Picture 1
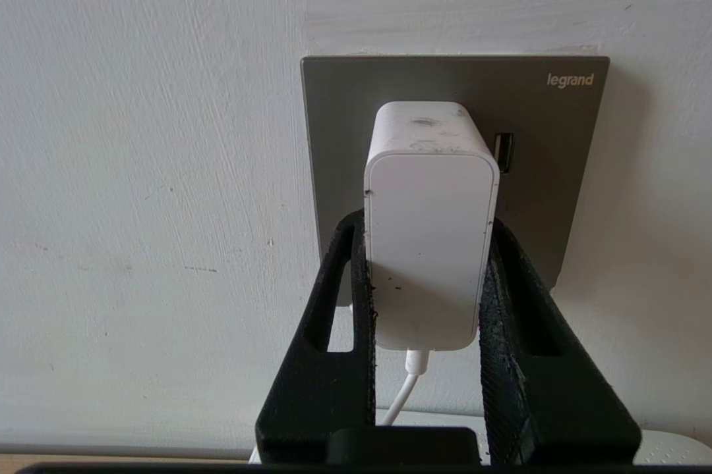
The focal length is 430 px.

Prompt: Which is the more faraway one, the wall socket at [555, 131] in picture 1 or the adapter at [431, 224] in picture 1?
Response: wall socket

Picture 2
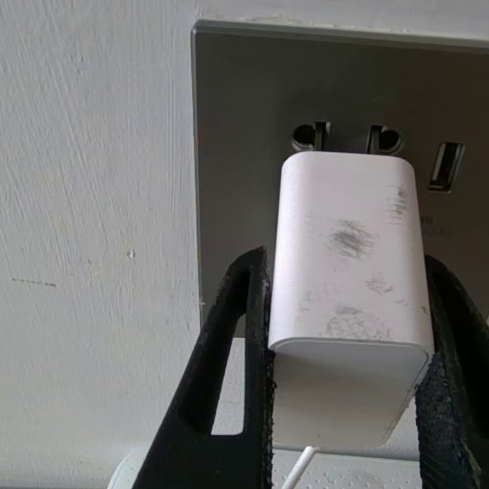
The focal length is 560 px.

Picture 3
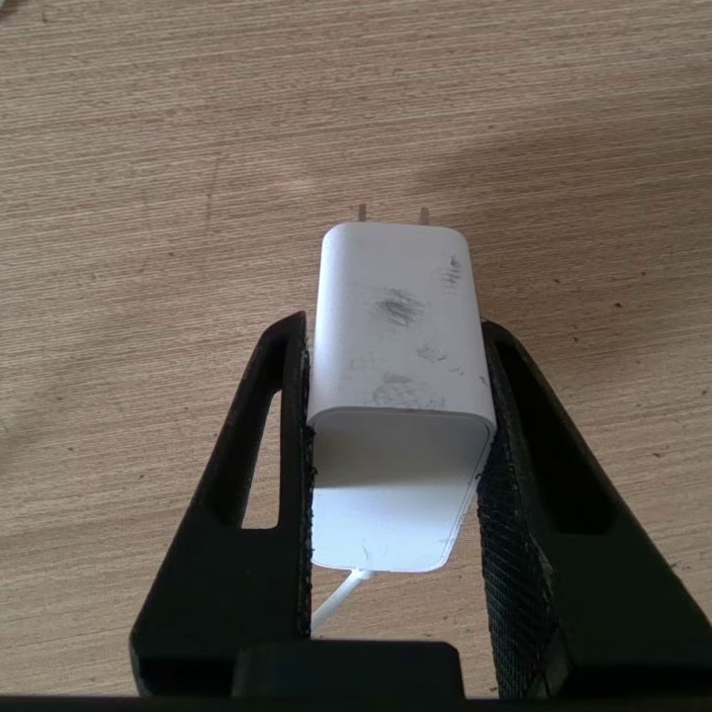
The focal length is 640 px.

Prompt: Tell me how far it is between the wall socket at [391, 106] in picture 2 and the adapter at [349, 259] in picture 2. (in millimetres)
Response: 42

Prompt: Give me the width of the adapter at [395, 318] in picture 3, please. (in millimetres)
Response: 30

